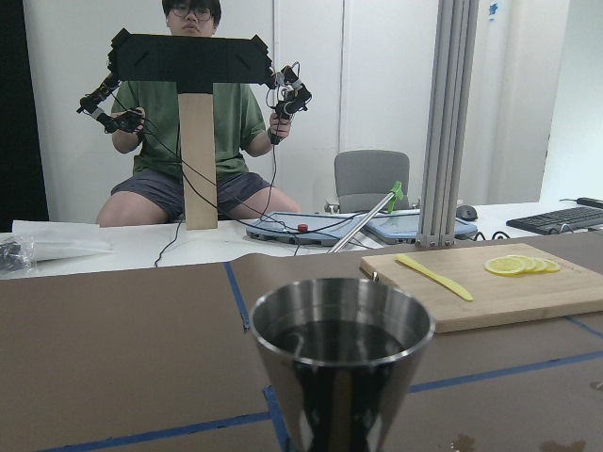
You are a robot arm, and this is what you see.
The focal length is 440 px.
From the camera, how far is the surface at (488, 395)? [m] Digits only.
0.407

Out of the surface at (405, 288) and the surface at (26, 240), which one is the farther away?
surface at (26, 240)

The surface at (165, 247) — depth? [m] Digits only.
1.145

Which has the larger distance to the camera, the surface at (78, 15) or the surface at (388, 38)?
surface at (388, 38)

